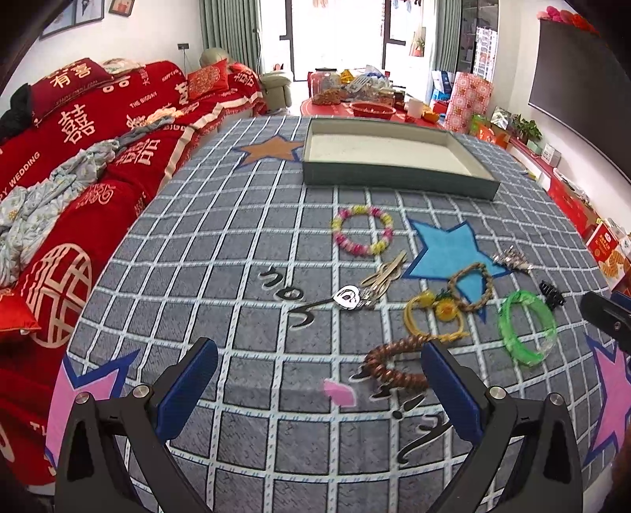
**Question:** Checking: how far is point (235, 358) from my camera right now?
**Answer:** 0.161 meters

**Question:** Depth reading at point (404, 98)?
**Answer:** 1.055 meters

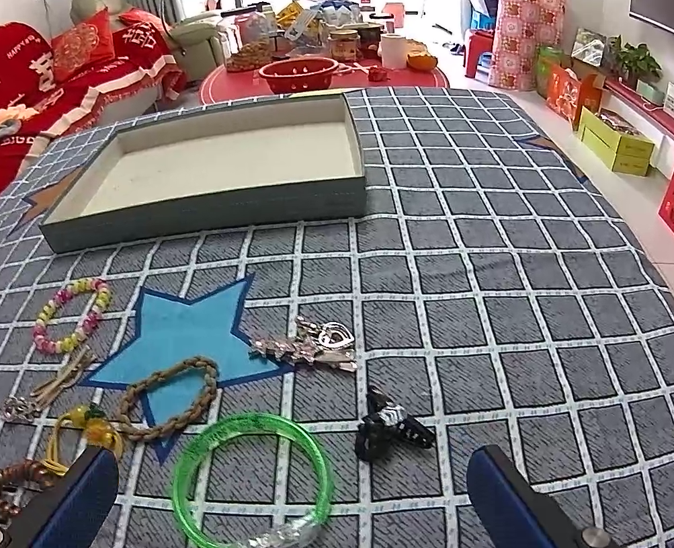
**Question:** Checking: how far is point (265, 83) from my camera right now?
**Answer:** 1.033 meters

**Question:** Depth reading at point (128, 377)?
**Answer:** 0.220 meters

